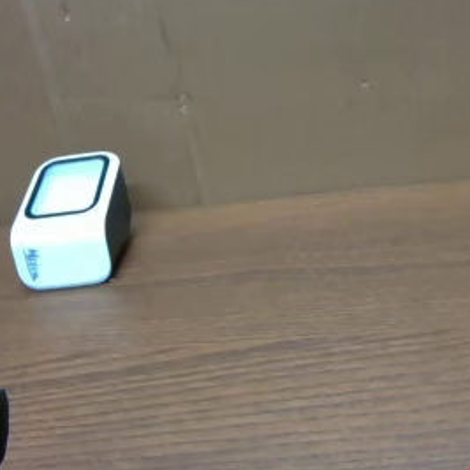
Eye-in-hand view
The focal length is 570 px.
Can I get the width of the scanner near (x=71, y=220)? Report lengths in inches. Around 4.5 in
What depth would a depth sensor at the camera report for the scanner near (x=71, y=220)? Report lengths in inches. Around 20.0 in
